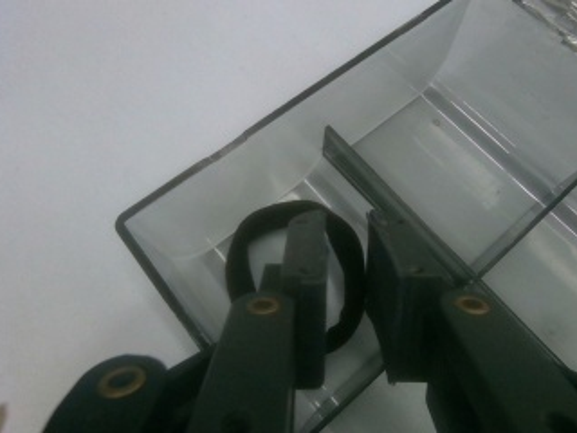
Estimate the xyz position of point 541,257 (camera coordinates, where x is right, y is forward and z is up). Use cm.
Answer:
(8.4, 12.4, -1.3)

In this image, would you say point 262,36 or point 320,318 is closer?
point 320,318

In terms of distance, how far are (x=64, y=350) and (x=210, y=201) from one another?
68mm

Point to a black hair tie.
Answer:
(238, 255)

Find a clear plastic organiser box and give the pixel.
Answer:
[435,152]

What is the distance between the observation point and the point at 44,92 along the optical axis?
6.22 inches

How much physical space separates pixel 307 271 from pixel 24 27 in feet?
0.573

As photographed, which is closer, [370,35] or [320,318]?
[320,318]

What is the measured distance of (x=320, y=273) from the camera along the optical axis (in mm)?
74

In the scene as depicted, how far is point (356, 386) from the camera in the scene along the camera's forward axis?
0.114m

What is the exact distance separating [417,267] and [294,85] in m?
0.105

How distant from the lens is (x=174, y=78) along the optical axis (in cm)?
15.8

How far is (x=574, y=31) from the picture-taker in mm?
102

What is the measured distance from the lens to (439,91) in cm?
14.6

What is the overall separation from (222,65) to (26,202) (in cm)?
8.8

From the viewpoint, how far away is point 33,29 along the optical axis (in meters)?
0.170

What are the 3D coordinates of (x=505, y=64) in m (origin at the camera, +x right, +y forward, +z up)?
(0.072, 0.126, 0.051)

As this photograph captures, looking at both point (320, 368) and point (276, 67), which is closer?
point (320, 368)

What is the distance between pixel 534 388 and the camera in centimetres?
4.8
